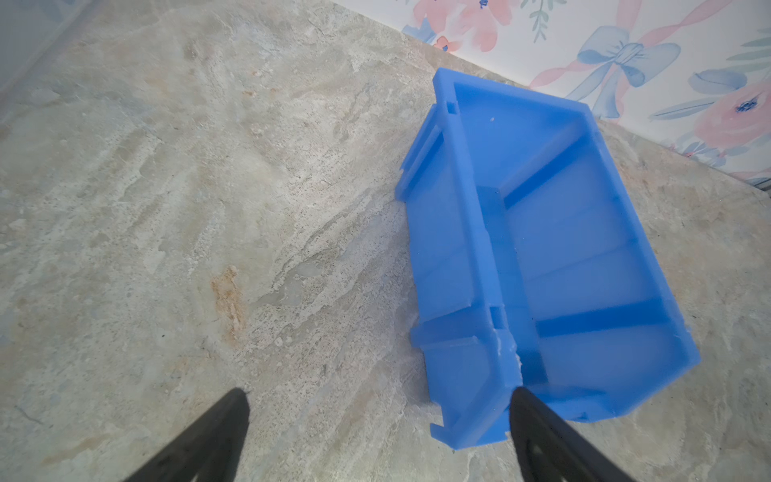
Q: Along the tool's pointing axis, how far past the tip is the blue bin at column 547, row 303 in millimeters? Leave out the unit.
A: 149
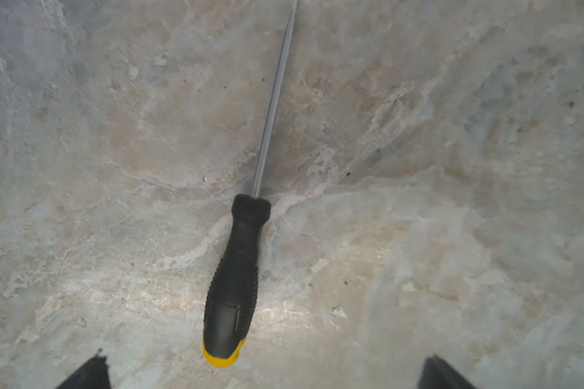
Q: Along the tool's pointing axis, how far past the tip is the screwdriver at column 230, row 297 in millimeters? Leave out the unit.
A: 64
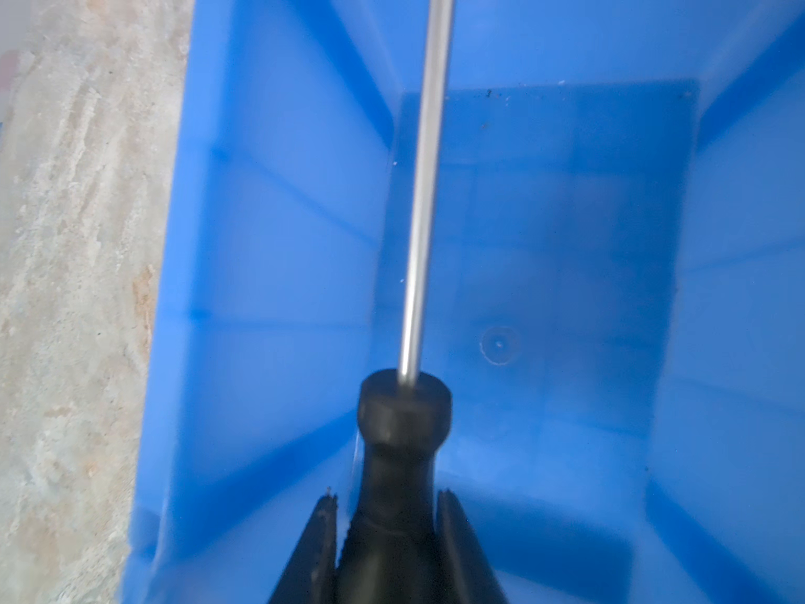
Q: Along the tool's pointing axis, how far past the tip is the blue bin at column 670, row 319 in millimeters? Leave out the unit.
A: 65
